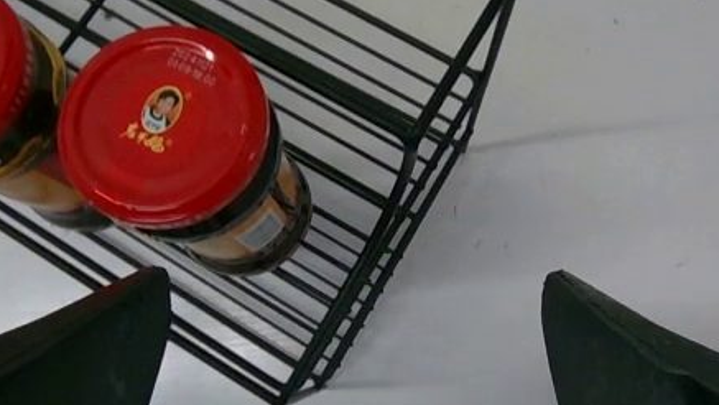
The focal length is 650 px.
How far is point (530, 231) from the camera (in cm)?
46.4
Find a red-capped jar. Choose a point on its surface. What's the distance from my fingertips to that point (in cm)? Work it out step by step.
Where the fingertips would meet: pixel (352, 284), depth ≈ 14.9 cm
Red-capped jar: pixel (171, 140), depth ≈ 19.7 cm
Ahead = object depth - fingertip depth = 19.7 - 14.9 = 4.8 cm
Right of the fingertips ≈ -5.7 cm
Down from the fingertips ≈ -3.7 cm
Total distance = √(ahead² + right² + down²) = √(4.8² + (-5.7)² + (-3.7)²) = 8.3 cm
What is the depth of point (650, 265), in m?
0.455
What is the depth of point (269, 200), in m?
0.244
